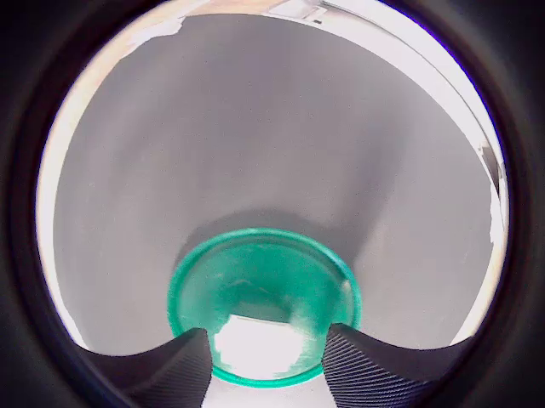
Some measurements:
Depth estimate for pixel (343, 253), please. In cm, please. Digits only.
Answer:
9
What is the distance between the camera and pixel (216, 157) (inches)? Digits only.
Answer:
4
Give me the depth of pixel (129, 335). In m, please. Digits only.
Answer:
0.09
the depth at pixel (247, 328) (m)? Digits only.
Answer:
0.09
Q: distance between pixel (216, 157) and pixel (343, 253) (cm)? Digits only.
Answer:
6
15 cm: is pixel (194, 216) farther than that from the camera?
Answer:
no
